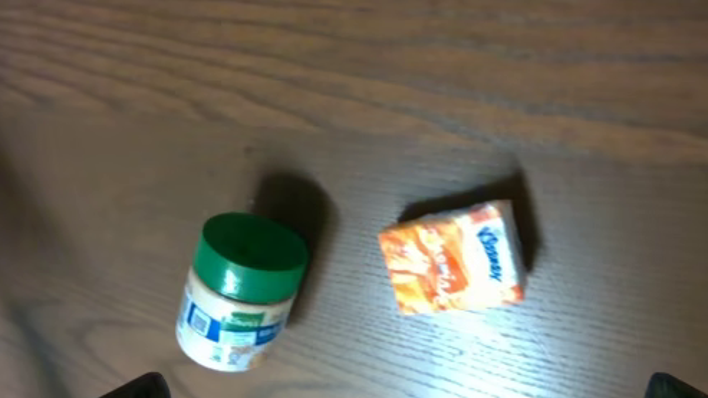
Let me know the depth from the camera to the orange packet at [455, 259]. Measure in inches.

Close to 9.6 in.

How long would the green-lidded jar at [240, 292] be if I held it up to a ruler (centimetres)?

Probably 10.1 cm.

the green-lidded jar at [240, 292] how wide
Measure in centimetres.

6.4 cm wide.

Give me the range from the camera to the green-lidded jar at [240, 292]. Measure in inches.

That's 10.5 in.

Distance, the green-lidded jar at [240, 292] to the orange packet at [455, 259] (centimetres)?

Around 12.5 cm, point to point.

